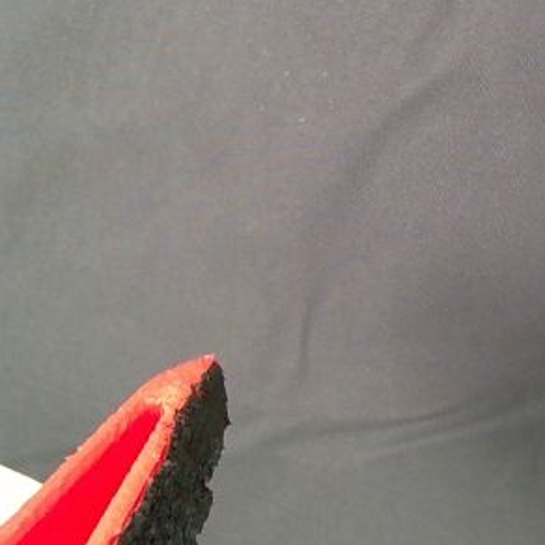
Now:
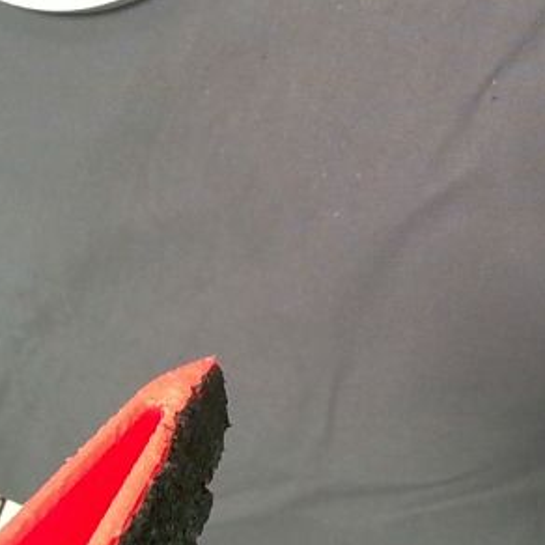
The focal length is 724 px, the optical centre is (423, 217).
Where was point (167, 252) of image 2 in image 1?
[113, 169]
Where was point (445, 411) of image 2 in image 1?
[430, 338]
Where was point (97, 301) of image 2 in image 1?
[39, 226]
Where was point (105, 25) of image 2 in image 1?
out of view
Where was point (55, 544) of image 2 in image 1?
on the gripper
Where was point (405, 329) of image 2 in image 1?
[384, 248]
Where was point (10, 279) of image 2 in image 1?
out of view
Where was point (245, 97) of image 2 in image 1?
out of view
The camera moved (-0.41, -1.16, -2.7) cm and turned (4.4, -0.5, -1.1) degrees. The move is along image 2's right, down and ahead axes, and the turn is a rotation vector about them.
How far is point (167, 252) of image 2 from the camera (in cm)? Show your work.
Match in image 1: (113, 169)
Lens distortion: small
Corrected for the turn = (113, 169) rotated by (-4.4, 0.5, 1.1) degrees = (122, 219)
Disparity in x = 122 − 167 = -45 px
Pixels from centre = 122 − 423 = -301 px
Depth = (focal length × move right − pixels from centre × move ahead) / disparity = (724 × (-0.41) − (-301) × (-2.7)) / (-45) = (-296.84 − 812.7) / (-45) = -1109.54 / (-45) = 24.7 cm
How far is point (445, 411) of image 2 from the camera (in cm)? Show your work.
Match in image 1: (430, 338)
Lens distortion: small
Corrected for the turn = (430, 338) rotated by (-4.4, 0.5, 1.1) degrees = (434, 396)
Disparity in y = 396 − 411 = -15 px
Pixels from centre = 396 − 217 = 179 px
Depth = (focal length × move down − pixels from centre × move ahead) / disparity = (724 × (-1.16) − 179 × (-2.7)) / (-15) = (-839.84 − (-483.3)) / (-15) = -356.54 / (-15) = 23.8 cm
